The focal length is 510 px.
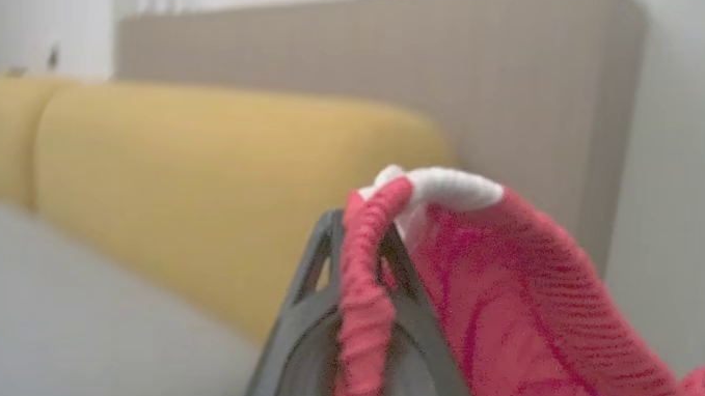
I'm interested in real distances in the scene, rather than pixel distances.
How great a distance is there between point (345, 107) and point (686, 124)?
2.005 ft

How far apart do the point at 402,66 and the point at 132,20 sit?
42.32 inches

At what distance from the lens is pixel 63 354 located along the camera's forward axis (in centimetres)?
60.0

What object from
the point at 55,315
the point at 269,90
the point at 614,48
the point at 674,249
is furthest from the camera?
the point at 269,90

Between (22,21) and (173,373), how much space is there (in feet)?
7.368

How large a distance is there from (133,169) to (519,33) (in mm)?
761

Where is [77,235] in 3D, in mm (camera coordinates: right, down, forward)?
(-654, 90, 1203)

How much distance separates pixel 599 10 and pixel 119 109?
3.061ft

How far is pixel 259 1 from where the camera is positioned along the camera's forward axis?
1587 mm

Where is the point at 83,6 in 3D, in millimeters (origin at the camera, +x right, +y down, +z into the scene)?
(-960, -685, 1778)

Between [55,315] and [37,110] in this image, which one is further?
[37,110]

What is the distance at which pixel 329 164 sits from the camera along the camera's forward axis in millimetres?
693

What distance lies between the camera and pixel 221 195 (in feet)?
2.689

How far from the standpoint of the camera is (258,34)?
1.223 meters

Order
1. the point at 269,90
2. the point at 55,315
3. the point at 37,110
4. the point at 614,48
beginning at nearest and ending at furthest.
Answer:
the point at 55,315
the point at 614,48
the point at 269,90
the point at 37,110

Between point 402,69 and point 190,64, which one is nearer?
point 402,69

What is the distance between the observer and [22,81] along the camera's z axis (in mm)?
1547

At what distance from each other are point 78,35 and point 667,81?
1.873 metres

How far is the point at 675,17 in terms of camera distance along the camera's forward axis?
0.879m

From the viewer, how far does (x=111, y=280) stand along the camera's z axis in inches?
33.80

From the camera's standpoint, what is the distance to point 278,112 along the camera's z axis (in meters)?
0.808

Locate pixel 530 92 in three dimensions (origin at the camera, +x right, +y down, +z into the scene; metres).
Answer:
(0.284, -0.169, 0.806)

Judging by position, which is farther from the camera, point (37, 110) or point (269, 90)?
point (37, 110)
